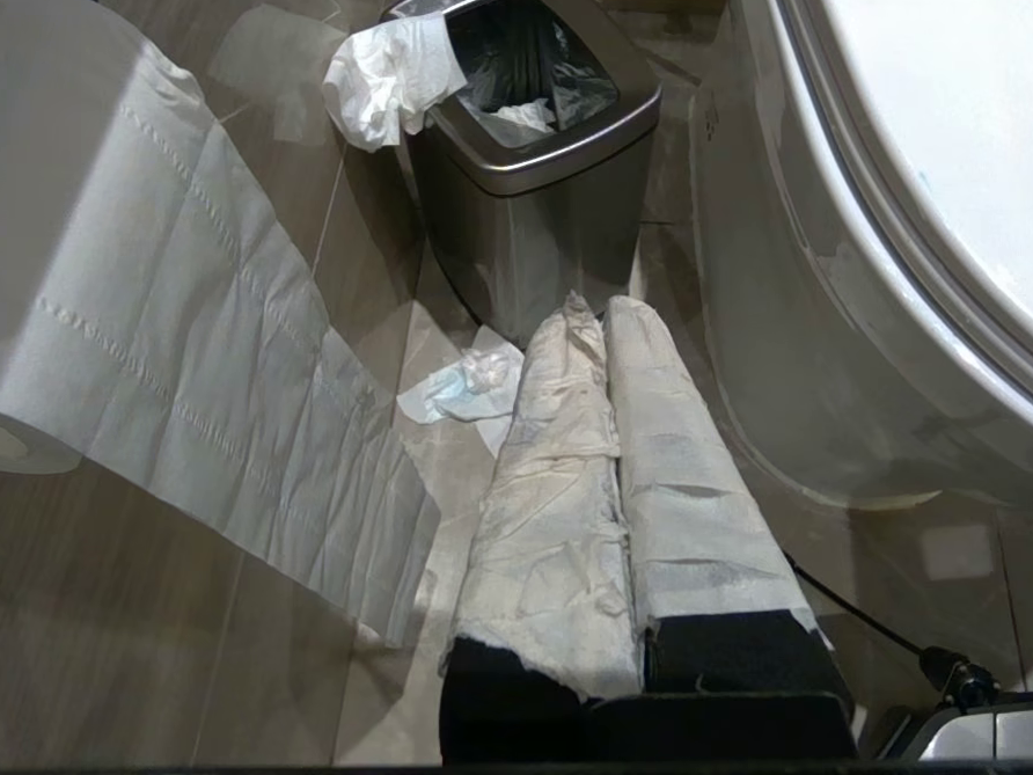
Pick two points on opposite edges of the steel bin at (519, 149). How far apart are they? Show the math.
Actual size ≈ 21.8 cm
Edges: (411, 171), (658, 123)
Size in pixels = √((658 − 411)² + (171 − 123)²) = 252 px
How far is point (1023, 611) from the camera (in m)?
0.664
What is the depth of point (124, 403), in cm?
17.5
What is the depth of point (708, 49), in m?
1.010
